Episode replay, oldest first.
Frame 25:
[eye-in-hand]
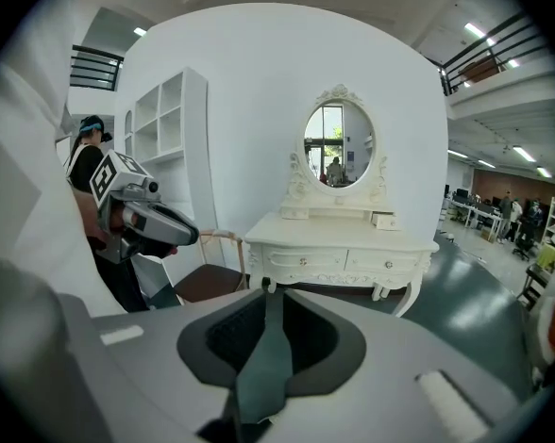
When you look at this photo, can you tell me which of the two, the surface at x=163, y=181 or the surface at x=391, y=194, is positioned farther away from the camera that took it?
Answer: surface at x=163, y=181
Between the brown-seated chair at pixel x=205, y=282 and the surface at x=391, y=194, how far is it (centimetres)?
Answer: 139.5
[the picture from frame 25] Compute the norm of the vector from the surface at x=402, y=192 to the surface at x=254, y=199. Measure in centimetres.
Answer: 108.8
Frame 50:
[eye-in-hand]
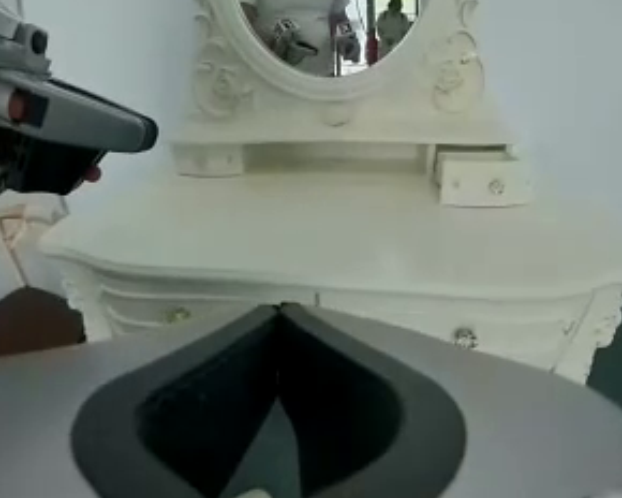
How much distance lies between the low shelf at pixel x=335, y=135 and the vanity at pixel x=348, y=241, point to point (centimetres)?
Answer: 25.2
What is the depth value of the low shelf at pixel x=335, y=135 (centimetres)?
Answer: 61.7
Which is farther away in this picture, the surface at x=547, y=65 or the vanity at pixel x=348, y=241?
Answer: surface at x=547, y=65
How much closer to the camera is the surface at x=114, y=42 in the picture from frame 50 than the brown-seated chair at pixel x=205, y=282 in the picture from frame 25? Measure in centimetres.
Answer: 19.7
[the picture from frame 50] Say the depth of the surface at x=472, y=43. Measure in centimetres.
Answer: 54.9
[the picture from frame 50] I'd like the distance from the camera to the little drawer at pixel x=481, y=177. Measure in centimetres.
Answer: 50.1
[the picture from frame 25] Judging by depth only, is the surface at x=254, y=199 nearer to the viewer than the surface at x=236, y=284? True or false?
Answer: False
